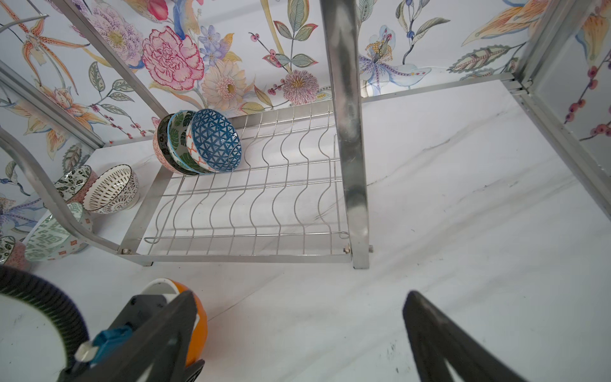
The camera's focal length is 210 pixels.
The dish rack at (346, 165) sits 17.7 cm from the camera.
The range from the camera to the spot at pixel (265, 324) is 29.0 cm.
The camera is separated from the spot at pixel (90, 93) by 59.8 cm.
